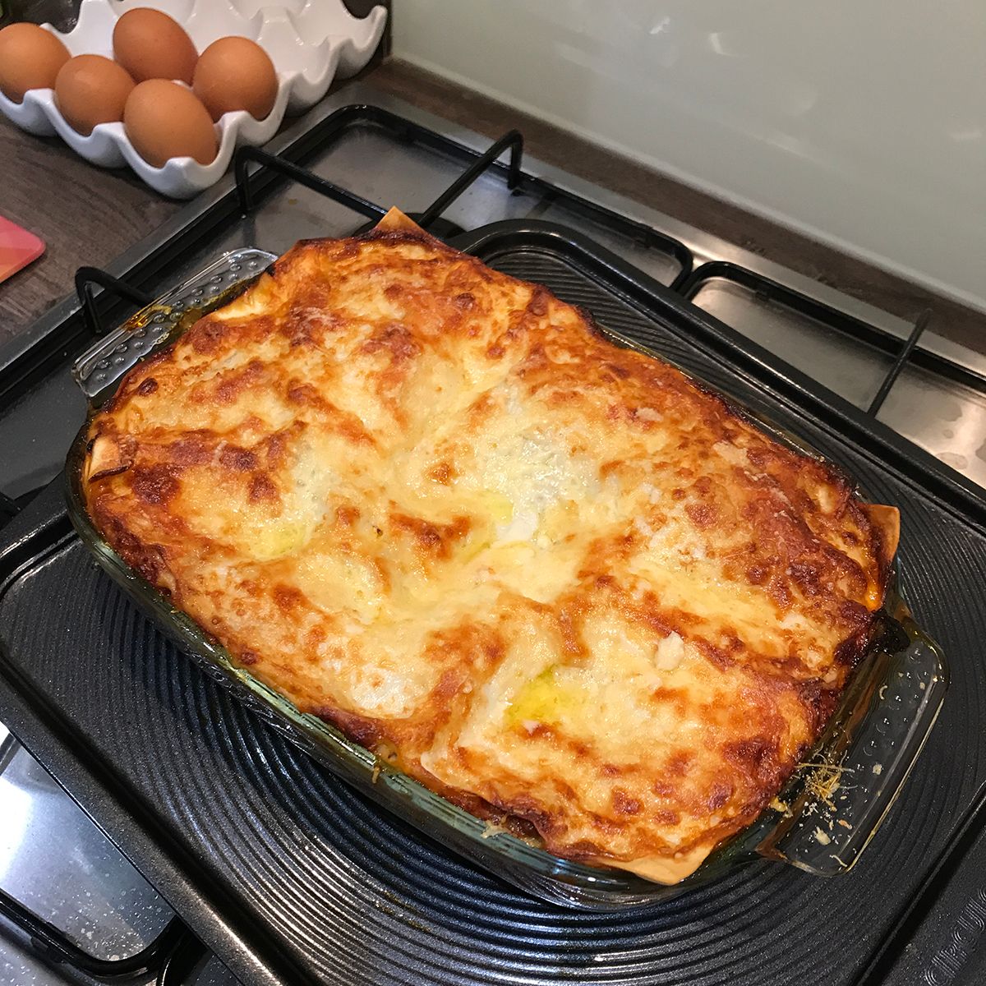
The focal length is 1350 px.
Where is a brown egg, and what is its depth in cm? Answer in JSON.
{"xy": [168, 123], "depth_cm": 76.3}
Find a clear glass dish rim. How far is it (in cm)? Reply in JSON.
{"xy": [398, 780], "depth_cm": 47.8}
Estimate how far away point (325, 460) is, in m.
0.544
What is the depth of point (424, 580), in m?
0.527
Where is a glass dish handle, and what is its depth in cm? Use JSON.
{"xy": [866, 760], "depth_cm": 49.5}
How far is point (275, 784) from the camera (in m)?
0.545
